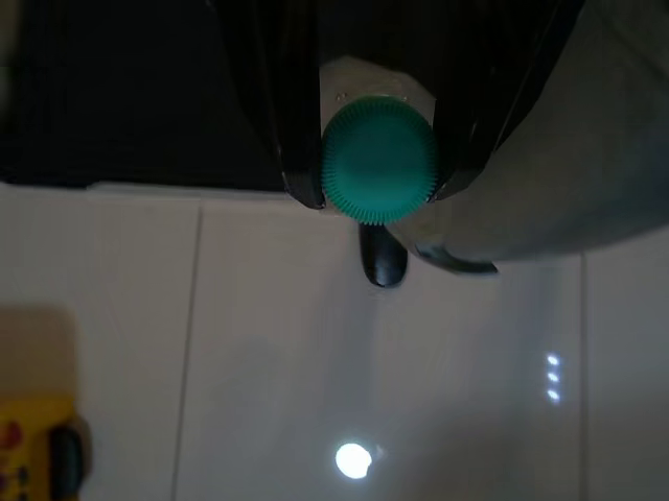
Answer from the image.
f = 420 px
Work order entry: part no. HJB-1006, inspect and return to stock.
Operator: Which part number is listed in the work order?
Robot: The part number listed is HJB-1006.
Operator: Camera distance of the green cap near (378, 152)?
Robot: about 3.5 inches
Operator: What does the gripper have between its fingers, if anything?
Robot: It is holding something with a round, ridged green cap, probably a bottle.
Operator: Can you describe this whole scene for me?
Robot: Two dark gripper fingers hold an item with a round green cap above a pale, shiny tiled surface that reflects a few bright lights. A large dark area fills the upper left, and a blurry greyish rounded shape is on the right. Part of a yellow object with some red and black on it shows at the lower left.
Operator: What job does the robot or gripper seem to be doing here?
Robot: Picking up or moving a capped item
